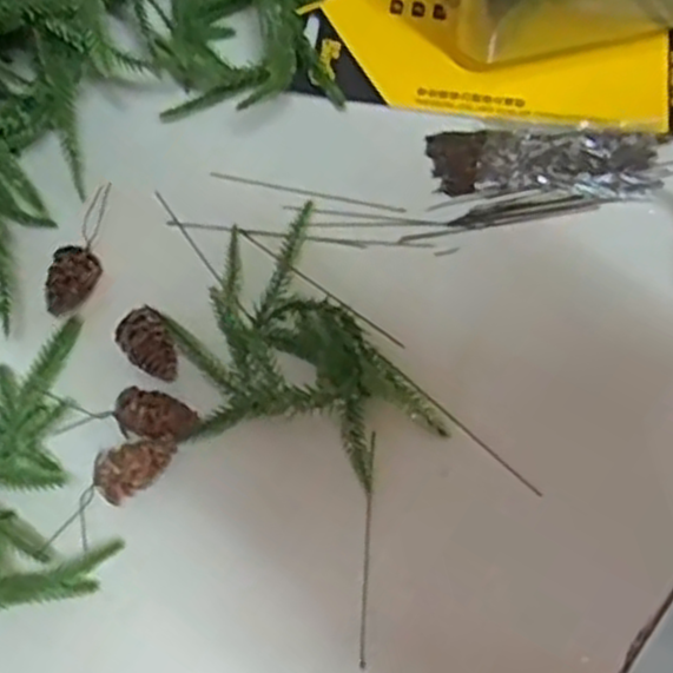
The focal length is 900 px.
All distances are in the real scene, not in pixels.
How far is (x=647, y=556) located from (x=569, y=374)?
87 millimetres

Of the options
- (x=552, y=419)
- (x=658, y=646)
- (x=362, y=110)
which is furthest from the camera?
(x=362, y=110)

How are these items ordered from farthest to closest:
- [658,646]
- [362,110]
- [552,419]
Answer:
[362,110], [552,419], [658,646]

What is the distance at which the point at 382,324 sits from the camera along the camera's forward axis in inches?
16.93

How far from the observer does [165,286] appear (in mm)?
437

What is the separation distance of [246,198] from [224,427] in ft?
0.395

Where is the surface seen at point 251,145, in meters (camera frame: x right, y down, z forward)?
(-0.044, -0.098, 0.461)

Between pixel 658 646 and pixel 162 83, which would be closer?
pixel 658 646

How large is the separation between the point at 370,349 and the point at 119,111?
188 mm

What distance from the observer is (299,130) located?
0.465 m

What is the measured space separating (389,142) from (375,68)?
4.6cm

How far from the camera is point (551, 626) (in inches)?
14.88

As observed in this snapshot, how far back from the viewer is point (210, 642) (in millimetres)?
377

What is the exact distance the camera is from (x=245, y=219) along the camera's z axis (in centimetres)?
45.0

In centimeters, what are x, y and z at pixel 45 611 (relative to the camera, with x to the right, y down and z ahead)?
(-12.3, 11.6, 37.5)

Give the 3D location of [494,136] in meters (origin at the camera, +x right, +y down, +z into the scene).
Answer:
(0.080, -0.101, 0.458)

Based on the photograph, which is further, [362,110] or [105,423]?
[362,110]

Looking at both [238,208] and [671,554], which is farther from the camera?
[238,208]

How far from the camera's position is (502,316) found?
433 mm

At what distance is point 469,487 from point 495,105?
0.664 ft

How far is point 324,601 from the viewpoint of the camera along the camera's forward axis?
1.251 ft

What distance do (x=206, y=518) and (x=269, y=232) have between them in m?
0.143

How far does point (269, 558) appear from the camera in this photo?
1.275ft
